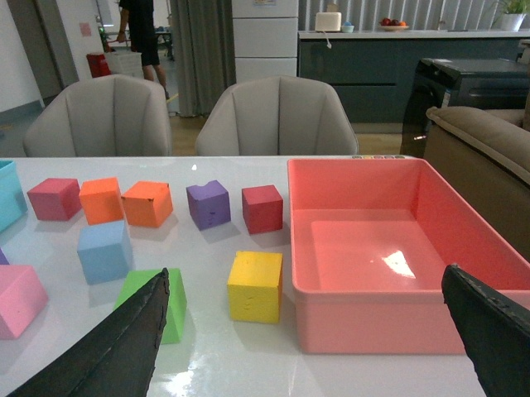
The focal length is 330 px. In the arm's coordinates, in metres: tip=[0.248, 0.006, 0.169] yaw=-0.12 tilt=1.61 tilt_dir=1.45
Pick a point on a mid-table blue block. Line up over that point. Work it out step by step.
Mid-table blue block: pixel (105, 251)
Spot straight below the gripper: below the picture
Offset right in the picture ≈ -0.233 m
Offset up in the picture ≈ 0.285 m
Picture right, in the arm's axes = (cos(yaw), sin(yaw)) = (cos(-0.12), sin(-0.12)) = (0.993, -0.120)
Picture up, in the arm's axes = (-sin(yaw), cos(yaw)) = (0.120, 0.993)
Move = offset right * picture right + offset up * picture up = -0.233 * (0.993, -0.120) + 0.285 * (0.120, 0.993) = (-0.197, 0.311) m
Goal = tip + move = (0.248, 0.006) + (-0.197, 0.311) = (0.051, 0.317) m
Length of the move = sqrt((-0.197)^2 + 0.311^2) = 0.368 m
Lined up before moving (within 0.02 m)? 0.368 >= 0.02, so no
